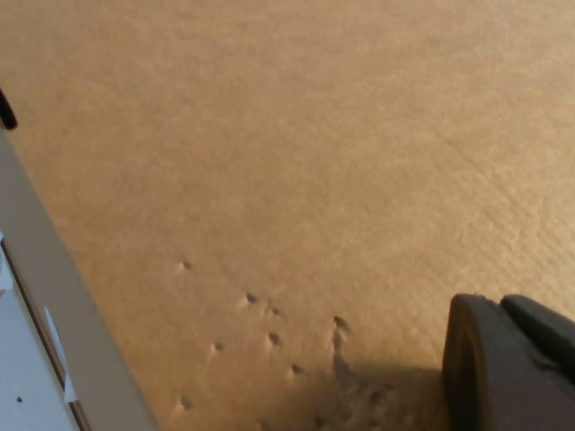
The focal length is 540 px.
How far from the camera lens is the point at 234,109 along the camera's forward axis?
16.4 centimetres

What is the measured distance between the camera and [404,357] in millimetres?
121

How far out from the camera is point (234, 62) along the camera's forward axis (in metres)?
0.18

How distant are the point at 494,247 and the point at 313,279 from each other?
51 mm

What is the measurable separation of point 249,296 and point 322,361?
0.072 feet

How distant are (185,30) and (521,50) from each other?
0.13m

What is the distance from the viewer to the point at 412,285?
133mm

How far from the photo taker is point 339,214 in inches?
5.66

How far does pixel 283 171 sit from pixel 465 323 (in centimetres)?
6.7

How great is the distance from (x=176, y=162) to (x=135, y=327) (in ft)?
0.16

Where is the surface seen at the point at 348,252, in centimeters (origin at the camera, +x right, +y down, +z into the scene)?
(1.7, 0.8, 13.6)

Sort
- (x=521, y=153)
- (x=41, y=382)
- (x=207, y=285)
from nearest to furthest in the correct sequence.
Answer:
(x=207, y=285) < (x=521, y=153) < (x=41, y=382)

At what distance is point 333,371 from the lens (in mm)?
117

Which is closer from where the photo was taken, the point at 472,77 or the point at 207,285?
the point at 207,285

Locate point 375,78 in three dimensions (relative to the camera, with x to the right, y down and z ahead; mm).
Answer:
(32, -49, 184)

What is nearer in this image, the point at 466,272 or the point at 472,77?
the point at 466,272

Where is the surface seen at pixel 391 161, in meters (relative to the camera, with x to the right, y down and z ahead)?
(0.032, -0.018, 0.160)

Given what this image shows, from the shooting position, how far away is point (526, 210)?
0.510 ft

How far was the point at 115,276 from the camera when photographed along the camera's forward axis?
125 millimetres

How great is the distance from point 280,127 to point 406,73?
56 mm

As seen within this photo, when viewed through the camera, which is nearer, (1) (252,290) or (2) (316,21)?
(1) (252,290)

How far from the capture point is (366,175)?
0.506ft

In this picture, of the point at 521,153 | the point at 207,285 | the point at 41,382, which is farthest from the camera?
the point at 41,382
